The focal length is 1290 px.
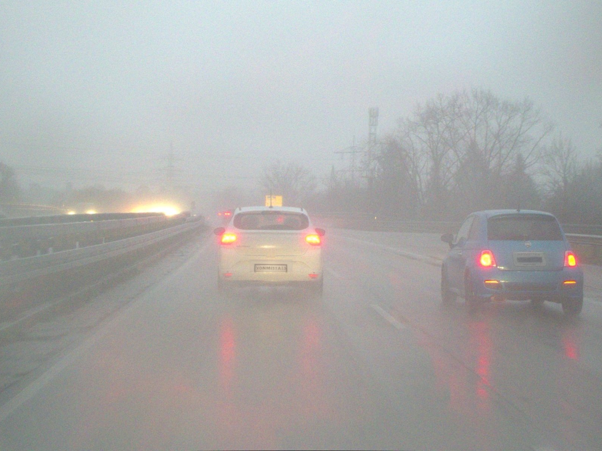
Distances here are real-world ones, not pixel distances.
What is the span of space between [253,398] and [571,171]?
5967mm

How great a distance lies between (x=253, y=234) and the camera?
19694mm

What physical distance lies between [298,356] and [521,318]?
3.97m

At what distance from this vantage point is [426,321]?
56.4 ft

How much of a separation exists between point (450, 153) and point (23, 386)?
7969mm

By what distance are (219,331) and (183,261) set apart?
1184 mm

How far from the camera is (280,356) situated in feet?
64.0

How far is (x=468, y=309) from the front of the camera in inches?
668

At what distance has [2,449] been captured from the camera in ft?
26.9

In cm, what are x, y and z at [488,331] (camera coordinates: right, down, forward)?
(246, 138, 1692)

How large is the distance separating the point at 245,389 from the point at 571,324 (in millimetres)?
5184

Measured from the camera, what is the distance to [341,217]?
1969cm

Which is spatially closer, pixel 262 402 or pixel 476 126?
pixel 476 126

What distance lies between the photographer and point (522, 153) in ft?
55.9

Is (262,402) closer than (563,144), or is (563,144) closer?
(563,144)

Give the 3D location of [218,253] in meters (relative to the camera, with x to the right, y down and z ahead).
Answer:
(-1.25, 0.42, 19.55)

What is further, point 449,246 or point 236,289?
point 236,289

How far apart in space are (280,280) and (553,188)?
466 cm

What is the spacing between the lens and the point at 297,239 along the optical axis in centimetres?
1967

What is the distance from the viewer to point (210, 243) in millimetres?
19483

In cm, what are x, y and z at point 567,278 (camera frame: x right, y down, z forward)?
(350, 70, 1695)
